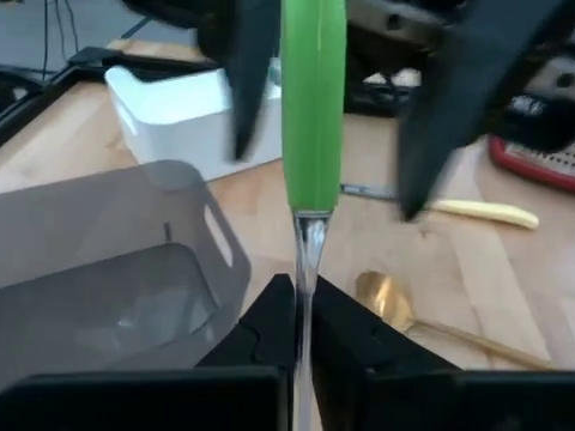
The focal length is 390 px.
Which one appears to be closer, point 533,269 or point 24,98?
point 533,269

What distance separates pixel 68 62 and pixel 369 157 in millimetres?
445

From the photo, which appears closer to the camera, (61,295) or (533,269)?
(61,295)

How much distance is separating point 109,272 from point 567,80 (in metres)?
0.301

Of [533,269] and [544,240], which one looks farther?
[544,240]

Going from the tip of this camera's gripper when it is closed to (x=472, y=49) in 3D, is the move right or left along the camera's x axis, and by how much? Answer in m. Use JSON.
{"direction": "right", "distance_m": 0.046}

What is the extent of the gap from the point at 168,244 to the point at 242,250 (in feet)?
0.409

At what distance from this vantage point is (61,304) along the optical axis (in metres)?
0.274

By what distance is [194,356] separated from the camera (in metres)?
0.231

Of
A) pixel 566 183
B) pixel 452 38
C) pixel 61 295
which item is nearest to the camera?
pixel 452 38

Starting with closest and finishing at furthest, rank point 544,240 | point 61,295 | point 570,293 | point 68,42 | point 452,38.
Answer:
point 452,38 < point 61,295 < point 570,293 < point 544,240 < point 68,42

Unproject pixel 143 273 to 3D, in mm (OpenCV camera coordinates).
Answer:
(-117, 47, 304)

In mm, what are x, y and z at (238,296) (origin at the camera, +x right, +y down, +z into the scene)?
(-28, 46, 219)

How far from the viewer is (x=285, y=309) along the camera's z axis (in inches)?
3.18

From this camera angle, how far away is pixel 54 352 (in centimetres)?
24.8

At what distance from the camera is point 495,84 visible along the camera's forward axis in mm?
102

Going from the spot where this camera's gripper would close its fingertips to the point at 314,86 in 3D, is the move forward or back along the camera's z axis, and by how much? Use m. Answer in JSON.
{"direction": "back", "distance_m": 0.037}

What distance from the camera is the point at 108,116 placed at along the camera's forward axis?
0.477 meters

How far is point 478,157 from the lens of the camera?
486mm

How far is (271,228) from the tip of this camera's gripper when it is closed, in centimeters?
25.1

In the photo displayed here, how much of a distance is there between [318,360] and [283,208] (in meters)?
0.298

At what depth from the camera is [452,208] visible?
40.1cm

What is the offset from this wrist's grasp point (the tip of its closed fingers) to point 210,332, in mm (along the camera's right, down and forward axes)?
(-47, 48, 113)

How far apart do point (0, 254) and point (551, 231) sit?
484 mm

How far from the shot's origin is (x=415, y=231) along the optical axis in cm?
37.7

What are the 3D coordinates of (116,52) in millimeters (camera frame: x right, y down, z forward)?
(-266, -255, 584)

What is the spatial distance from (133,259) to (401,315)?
21.6 cm
